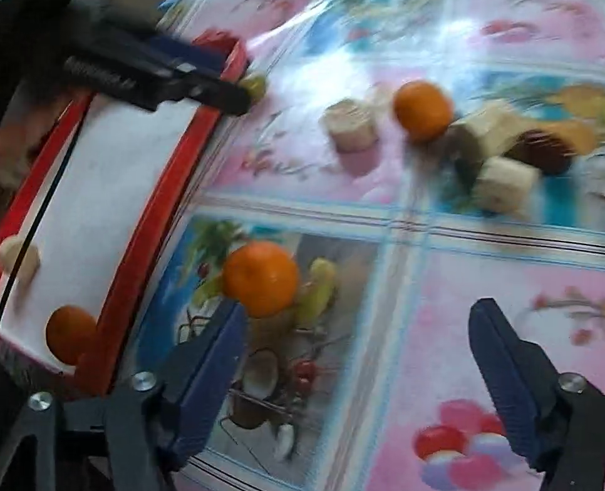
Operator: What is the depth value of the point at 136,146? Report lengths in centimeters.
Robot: Around 31.0 centimeters.
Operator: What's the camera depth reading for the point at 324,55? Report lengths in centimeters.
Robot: 29.3 centimeters.
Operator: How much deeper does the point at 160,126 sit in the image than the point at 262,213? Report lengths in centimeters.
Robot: 8.7 centimeters.
